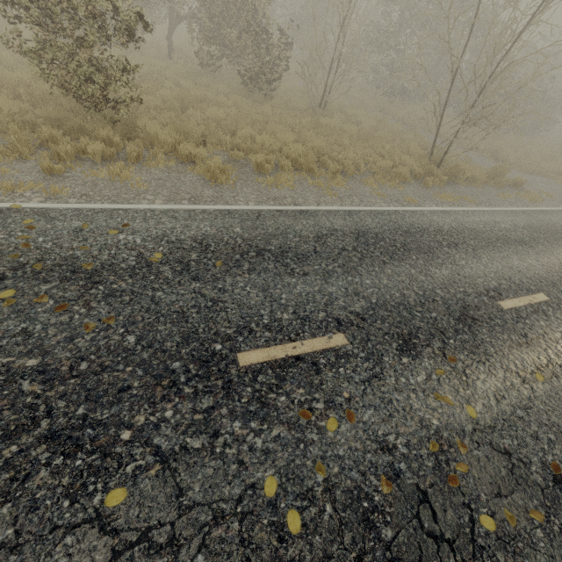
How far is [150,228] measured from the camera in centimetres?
480

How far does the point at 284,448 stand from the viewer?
2.72m

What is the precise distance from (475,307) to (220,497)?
4938mm

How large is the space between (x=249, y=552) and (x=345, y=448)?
3.91 feet

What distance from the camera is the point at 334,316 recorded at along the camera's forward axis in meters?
4.11

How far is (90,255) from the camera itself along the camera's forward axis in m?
4.04

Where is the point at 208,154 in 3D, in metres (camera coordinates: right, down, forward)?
(-2.10, -3.69, 8.16)

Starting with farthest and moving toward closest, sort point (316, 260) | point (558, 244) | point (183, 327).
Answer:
point (558, 244), point (316, 260), point (183, 327)

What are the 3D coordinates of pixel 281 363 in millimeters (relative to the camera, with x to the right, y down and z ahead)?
(5, 986, 3373)

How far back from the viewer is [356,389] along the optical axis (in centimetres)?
334

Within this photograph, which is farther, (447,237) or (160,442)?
(447,237)

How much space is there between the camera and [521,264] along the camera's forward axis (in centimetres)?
661

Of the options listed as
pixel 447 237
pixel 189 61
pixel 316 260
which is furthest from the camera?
pixel 189 61

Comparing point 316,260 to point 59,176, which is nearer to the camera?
point 316,260

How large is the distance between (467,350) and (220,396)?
363 centimetres

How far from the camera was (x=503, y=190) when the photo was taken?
38.8 feet

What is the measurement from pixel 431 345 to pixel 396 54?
22983 millimetres

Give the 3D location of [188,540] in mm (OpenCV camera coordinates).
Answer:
(-703, 1968, 2131)

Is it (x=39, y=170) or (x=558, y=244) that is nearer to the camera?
(x=39, y=170)

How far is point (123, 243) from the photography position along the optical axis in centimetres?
437

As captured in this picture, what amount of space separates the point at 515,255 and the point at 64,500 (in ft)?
29.9

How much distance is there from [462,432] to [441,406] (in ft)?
1.05

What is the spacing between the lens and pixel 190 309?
12.1ft
